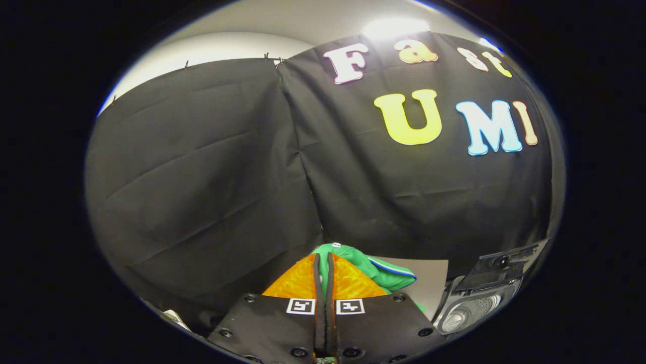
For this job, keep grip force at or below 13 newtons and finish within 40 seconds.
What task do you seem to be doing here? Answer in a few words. Handling a green cloth item
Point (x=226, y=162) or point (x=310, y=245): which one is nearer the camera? point (x=226, y=162)
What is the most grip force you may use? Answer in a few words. 13 newtons
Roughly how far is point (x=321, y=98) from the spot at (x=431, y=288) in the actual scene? approx. 1015 mm
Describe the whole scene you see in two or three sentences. A wide round view shows a black fabric backdrop with colourful letters reading "Fast UMI", and a pale wall and a bright light above it. At the bottom, a gripper with orange fingers and black-and-white square markers is at a green cloth item. To the lower right is a grey object with a round, ringed front, near a pale flat panel.
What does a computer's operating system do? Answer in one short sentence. It manages the computer's hardware and lets programs run on it.
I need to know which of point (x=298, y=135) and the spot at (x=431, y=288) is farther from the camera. point (x=298, y=135)
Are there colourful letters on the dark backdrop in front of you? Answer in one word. Yes
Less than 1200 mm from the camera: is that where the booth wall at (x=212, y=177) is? yes
